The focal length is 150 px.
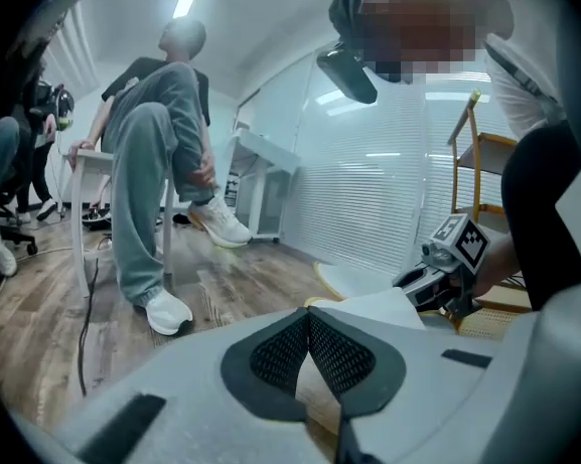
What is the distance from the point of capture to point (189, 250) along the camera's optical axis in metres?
0.829

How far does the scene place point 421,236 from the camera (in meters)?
0.667

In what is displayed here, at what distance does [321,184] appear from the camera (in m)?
1.123

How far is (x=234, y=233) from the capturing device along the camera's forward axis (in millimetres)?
504

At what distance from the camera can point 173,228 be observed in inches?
49.01

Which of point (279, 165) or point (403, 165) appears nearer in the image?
point (403, 165)

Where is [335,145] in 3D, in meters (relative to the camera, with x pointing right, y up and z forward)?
(0.331, 0.649, 1.022)

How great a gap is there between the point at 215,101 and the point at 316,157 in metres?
2.655

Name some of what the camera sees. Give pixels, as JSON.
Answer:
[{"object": "seated person", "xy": [162, 165]}]

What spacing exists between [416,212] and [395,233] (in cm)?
16.5

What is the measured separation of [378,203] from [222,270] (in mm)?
932

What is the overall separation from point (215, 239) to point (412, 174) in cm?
101.2

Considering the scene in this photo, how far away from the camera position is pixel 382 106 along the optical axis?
751mm

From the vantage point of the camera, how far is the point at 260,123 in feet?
5.881

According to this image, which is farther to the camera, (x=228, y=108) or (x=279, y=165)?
(x=228, y=108)

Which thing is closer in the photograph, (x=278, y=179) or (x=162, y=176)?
(x=162, y=176)

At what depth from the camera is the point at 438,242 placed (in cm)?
18.3

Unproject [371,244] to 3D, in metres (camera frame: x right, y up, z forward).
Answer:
(0.496, -0.075, 0.868)
